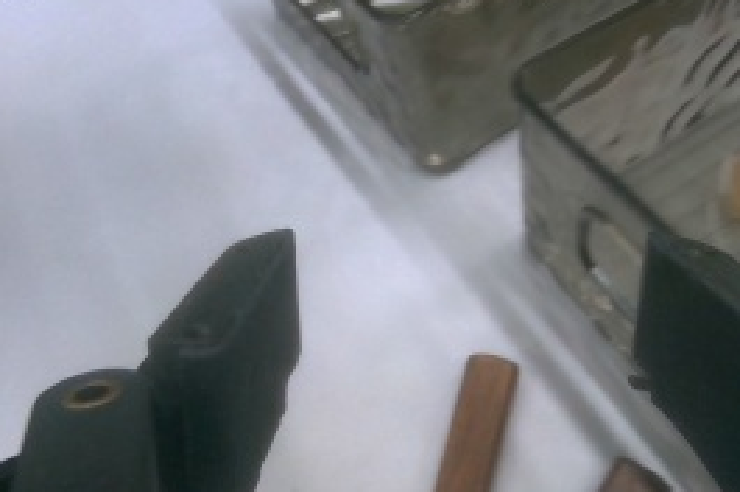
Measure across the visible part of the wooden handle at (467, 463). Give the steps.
Actual size ≈ 1.4 cm
Endpoints: (445, 458), (493, 470)
Size in pixels = √((493 − 445)² + (470 − 458)²) = 49 px
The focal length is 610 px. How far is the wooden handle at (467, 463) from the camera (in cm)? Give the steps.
Distance = focal length × actual size / size in pixels = 610 × 1.4 / 49 = 17.4 cm
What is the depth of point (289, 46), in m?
0.295
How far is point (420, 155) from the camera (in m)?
0.232
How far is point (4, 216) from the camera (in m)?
0.264
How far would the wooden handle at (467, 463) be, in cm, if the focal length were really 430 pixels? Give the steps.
Distance = focal length × actual size / size in pixels = 430 × 1.4 / 49 = 12.3 cm
